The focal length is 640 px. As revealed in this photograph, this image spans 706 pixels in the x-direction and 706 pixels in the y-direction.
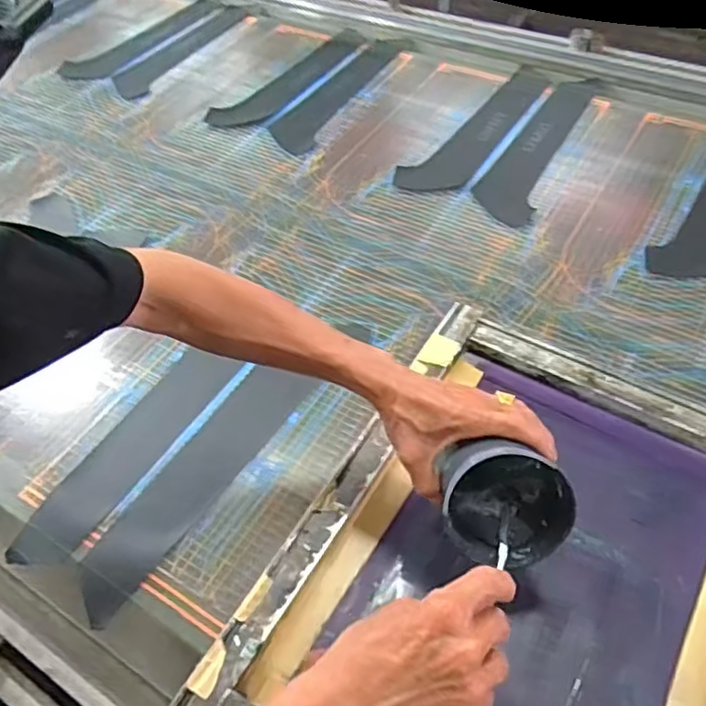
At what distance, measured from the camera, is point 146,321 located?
544 millimetres

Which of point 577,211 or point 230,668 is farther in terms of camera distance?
point 577,211

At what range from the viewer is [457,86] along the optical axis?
3.922ft

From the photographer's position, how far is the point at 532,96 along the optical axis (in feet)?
3.762

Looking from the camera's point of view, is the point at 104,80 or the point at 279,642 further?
the point at 104,80

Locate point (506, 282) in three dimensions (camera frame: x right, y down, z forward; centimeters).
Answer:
(21.0, -9.6, 87.6)

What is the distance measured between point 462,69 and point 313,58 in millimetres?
315

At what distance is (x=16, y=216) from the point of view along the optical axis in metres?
1.041

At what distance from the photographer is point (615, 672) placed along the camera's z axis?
0.564 m

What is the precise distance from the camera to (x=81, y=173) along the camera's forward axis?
111.8 centimetres

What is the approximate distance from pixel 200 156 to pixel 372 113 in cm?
31.9

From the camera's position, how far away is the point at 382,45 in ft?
4.364

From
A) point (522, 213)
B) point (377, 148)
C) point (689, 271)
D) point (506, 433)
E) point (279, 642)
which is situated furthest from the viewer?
point (377, 148)

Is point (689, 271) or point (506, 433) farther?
point (689, 271)

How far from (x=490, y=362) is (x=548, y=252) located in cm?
21.8

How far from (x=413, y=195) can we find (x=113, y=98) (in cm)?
67.2

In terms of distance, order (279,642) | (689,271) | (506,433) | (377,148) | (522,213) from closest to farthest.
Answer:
(506,433), (279,642), (689,271), (522,213), (377,148)

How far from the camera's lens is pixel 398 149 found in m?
1.080

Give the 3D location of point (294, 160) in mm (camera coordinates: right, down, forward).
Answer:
(-98, -324, 1077)

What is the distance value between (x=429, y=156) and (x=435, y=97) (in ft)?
0.599

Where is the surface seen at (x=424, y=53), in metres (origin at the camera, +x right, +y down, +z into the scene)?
(0.145, -0.601, 1.285)

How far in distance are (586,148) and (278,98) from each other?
580 mm

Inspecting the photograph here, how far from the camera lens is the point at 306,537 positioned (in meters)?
0.631
